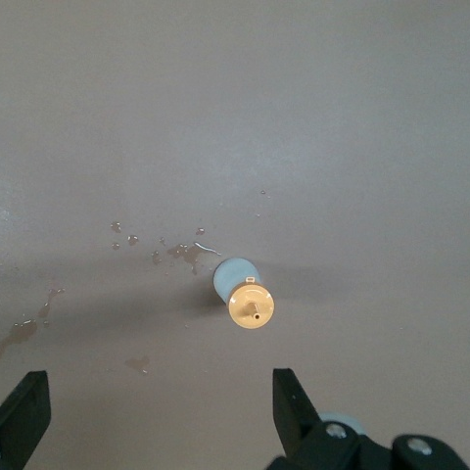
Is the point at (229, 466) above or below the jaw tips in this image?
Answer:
Below
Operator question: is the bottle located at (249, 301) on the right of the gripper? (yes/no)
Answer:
Yes
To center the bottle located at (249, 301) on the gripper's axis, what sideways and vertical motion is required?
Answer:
Right: 8.5 centimetres, down: 4.7 centimetres
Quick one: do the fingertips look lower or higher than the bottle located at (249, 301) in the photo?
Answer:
Lower
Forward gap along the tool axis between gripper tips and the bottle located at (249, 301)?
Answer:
Approx. 27.2 centimetres
